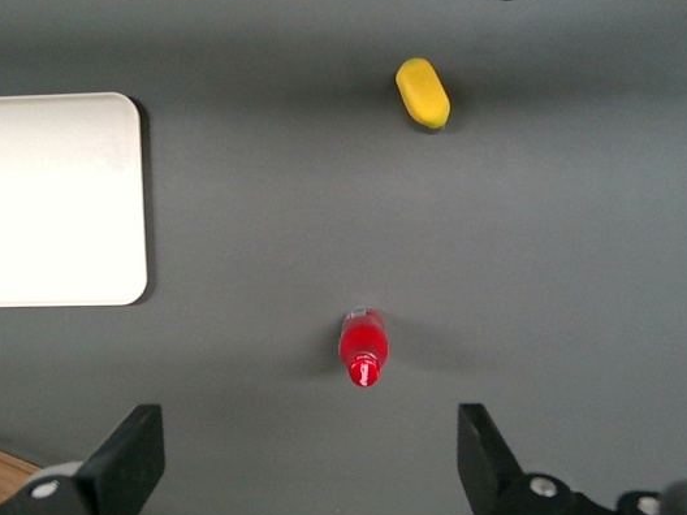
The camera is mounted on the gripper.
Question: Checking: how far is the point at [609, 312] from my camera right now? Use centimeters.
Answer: about 62.8 centimeters

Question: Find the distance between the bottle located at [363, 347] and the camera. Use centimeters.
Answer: about 48.8 centimeters

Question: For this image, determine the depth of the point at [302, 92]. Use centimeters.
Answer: about 61.3 centimeters

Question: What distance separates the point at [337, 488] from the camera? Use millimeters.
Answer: about 655 millimeters

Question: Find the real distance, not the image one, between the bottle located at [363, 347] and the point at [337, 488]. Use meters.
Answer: about 0.271 meters

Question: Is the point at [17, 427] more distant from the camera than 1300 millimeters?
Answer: no

